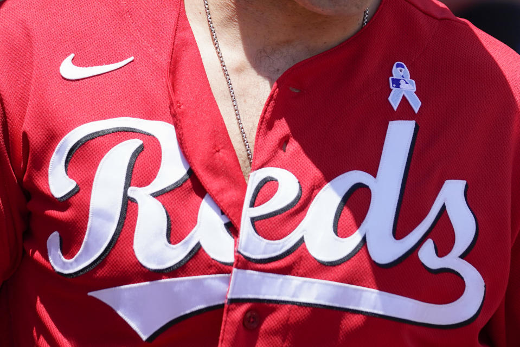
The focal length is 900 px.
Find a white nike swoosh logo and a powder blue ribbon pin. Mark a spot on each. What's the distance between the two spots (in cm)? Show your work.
White nike swoosh logo: pixel (88, 70), depth ≈ 70.6 cm
Powder blue ribbon pin: pixel (403, 87), depth ≈ 73.4 cm
Gap across the image ≈ 25.1 cm
Depth gap = 73.4 - 70.6 = 2.8 cm
Distance = √(gap across the image² + depth gap²) = √(25.1² + 2.8²) = 25.3 cm
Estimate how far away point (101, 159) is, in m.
0.679
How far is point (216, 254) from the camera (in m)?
0.673
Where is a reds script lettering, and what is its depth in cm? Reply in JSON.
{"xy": [252, 241], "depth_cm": 66.9}
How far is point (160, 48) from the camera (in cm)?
72.4
